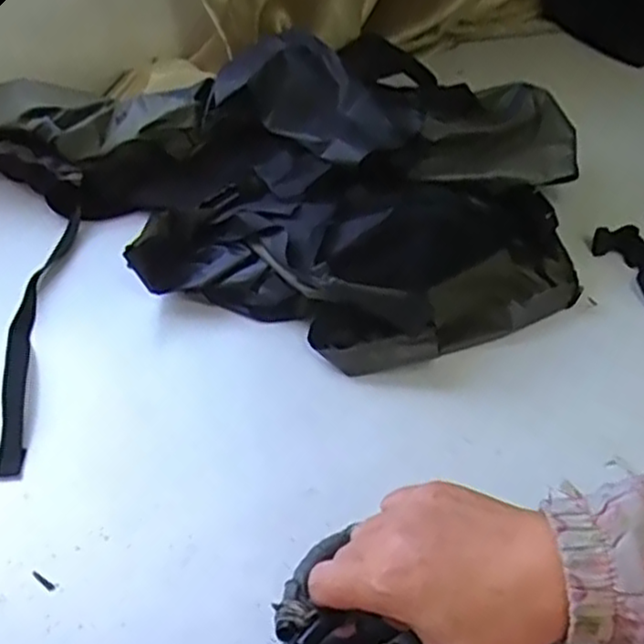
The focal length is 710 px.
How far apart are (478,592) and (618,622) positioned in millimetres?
58

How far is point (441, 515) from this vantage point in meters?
0.34

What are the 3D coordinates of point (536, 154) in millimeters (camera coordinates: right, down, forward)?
(205, -160, 686)

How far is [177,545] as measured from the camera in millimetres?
516

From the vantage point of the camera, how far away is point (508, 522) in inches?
13.30

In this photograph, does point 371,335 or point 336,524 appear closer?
point 336,524

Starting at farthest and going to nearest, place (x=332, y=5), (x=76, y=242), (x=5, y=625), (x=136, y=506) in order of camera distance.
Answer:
(x=332, y=5), (x=76, y=242), (x=136, y=506), (x=5, y=625)

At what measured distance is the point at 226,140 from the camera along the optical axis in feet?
2.49

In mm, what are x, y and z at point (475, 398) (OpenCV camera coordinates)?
(129, 64, 594)

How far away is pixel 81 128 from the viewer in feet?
2.50

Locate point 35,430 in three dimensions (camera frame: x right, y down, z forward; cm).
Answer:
(-23.8, 9.0, 58.8)

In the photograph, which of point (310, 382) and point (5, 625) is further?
point (310, 382)

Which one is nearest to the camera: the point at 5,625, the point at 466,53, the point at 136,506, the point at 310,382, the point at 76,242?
the point at 5,625

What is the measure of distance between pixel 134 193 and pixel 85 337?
20.0 centimetres

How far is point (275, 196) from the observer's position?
70.5 cm

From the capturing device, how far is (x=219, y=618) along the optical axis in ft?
1.57

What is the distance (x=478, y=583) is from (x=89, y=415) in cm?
39.1

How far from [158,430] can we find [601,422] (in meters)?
0.37

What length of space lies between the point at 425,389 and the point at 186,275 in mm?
256

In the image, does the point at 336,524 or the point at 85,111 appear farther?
the point at 85,111

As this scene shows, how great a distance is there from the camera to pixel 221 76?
0.76m

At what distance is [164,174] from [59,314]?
19.8cm

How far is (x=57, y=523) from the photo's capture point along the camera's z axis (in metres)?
0.53
